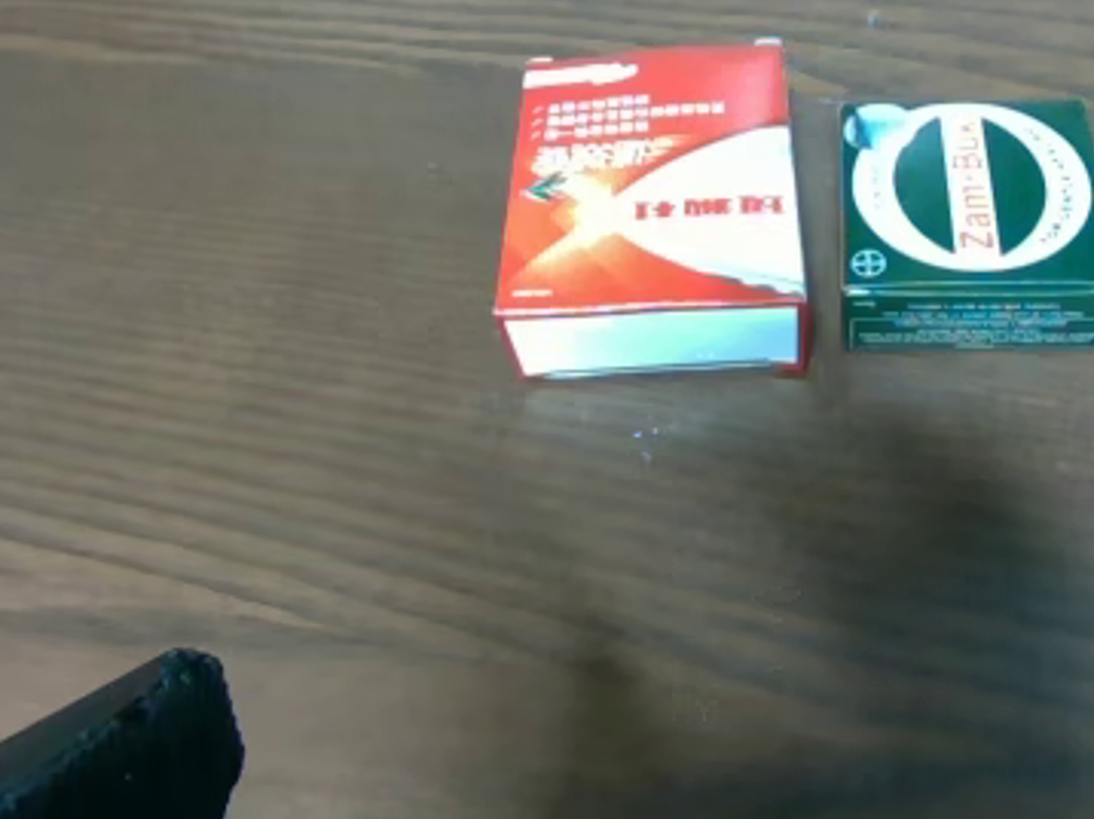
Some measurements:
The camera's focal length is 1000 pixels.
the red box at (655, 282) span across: 2.7 inches
